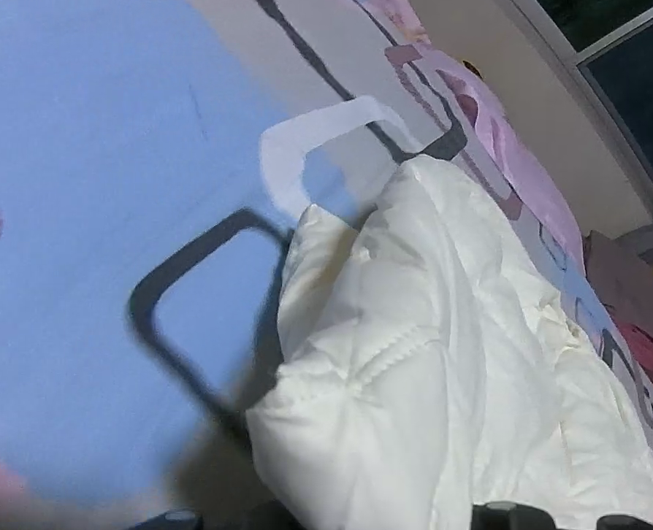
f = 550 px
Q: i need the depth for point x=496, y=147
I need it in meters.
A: Around 0.692 m
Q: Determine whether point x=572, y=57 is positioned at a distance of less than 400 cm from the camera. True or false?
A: True
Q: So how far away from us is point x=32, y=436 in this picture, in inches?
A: Around 5.1 in
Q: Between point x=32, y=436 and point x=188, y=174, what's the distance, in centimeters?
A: Around 13.7 cm
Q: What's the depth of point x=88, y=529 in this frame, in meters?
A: Around 0.125 m
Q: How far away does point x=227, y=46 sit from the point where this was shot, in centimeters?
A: Around 31.8 cm
